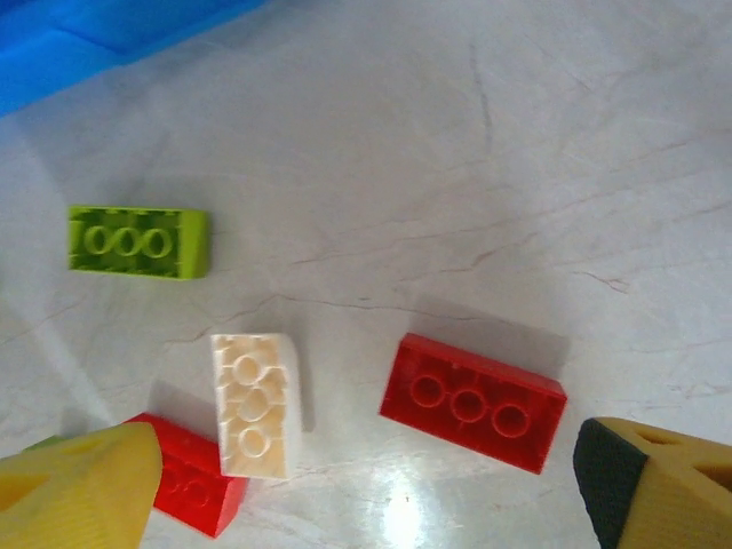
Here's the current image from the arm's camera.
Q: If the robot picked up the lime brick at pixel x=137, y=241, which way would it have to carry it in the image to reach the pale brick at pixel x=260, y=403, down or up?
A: down
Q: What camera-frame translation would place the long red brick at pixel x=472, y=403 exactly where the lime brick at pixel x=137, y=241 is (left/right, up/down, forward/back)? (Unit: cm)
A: left by 14.5 cm, up by 6.5 cm, forward by 3.0 cm
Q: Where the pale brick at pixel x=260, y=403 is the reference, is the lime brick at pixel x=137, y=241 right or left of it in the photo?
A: left
